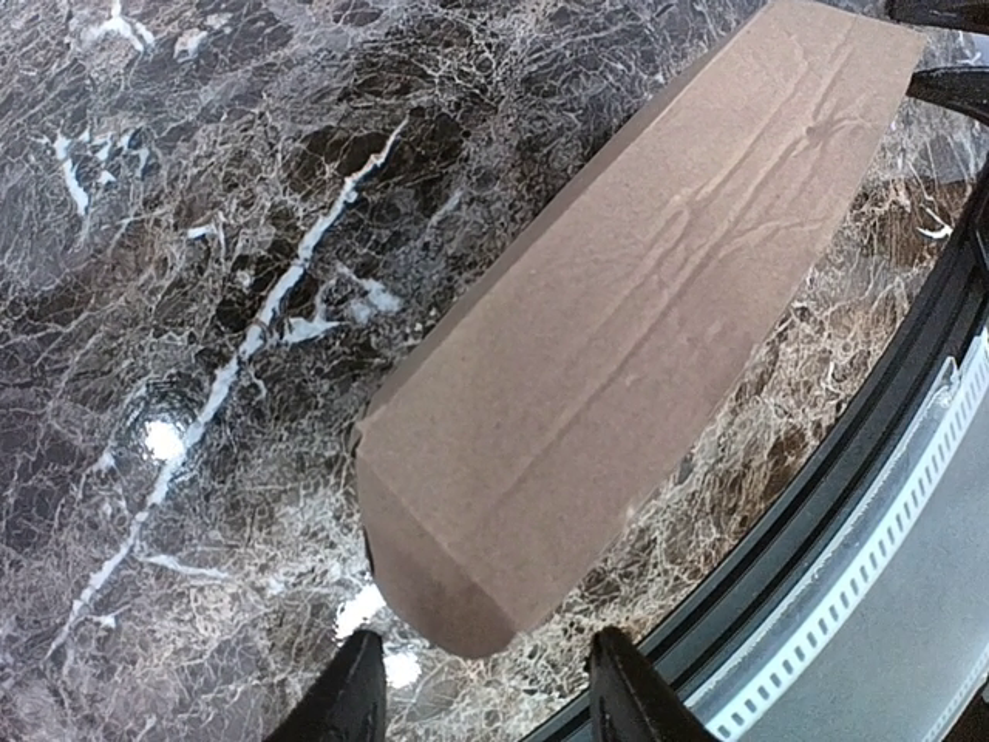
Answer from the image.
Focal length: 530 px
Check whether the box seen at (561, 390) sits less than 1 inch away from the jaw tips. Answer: no
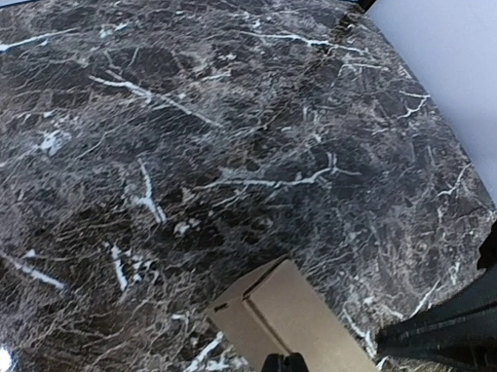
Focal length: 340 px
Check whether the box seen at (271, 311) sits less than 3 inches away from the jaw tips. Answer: no
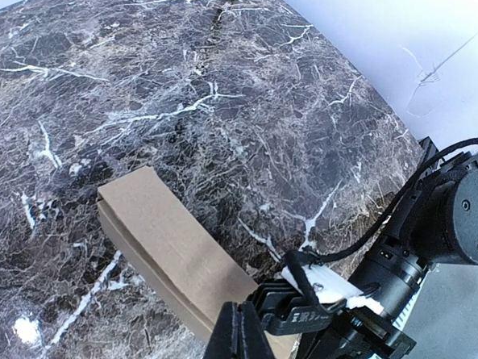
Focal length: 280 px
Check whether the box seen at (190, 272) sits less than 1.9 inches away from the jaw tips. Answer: no
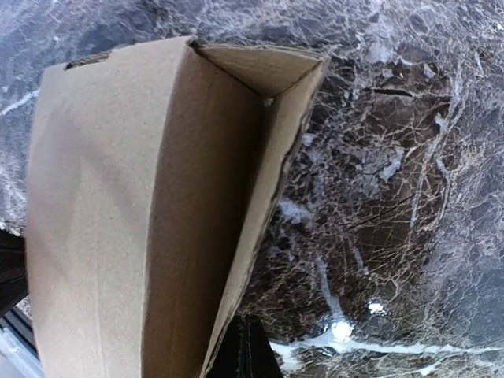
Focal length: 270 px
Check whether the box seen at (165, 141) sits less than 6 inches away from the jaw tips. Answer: yes
